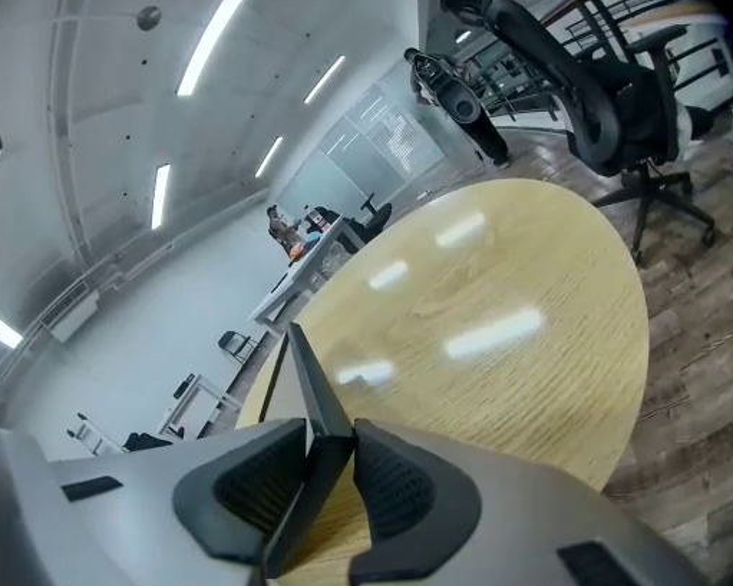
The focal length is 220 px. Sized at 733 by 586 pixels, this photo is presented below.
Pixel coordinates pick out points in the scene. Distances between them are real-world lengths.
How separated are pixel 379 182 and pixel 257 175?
3.119 metres

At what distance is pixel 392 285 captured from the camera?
0.300 meters

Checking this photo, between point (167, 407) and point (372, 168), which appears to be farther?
point (372, 168)

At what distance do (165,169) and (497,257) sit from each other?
348.2cm

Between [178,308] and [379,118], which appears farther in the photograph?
[379,118]

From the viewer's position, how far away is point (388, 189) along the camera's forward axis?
5.450 m

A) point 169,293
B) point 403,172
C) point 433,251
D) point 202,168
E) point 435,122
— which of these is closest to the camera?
point 433,251

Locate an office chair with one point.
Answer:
(594,79)

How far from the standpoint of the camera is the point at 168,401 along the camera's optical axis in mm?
2446

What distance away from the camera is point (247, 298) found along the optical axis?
14.667ft

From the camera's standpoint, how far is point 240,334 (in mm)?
3916

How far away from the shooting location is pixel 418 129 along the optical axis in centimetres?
443.5

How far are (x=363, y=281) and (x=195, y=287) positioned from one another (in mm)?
4757

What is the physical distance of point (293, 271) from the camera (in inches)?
43.71

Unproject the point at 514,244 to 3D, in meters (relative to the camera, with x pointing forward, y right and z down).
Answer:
(0.188, 0.138, -0.047)

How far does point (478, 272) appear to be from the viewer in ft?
0.647

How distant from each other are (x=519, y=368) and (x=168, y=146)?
4659 mm

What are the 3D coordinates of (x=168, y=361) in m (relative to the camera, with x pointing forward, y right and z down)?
(2.723, -3.417, 1.163)
